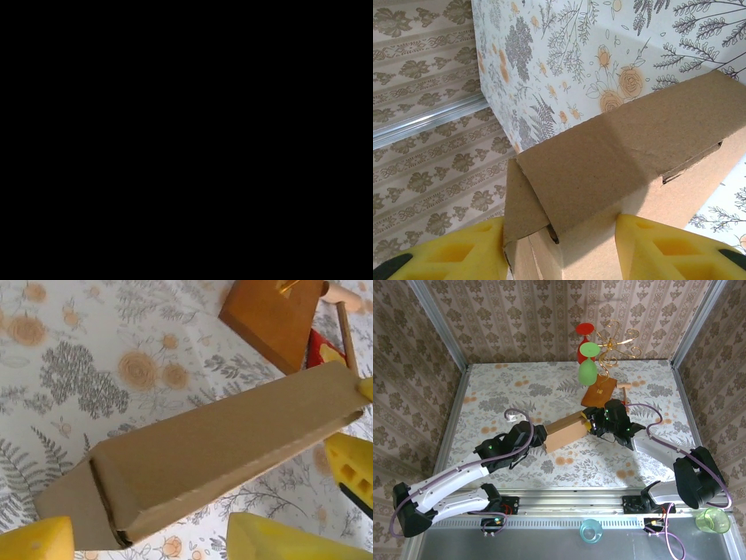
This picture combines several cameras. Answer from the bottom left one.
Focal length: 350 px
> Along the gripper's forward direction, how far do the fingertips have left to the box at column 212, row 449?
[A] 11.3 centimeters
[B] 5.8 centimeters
[B]
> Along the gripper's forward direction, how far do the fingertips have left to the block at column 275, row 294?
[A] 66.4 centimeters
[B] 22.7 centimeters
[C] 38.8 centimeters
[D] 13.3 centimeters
[C]
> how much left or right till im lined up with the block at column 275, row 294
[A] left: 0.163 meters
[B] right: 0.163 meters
[B]
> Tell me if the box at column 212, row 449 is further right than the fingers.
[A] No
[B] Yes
[B]
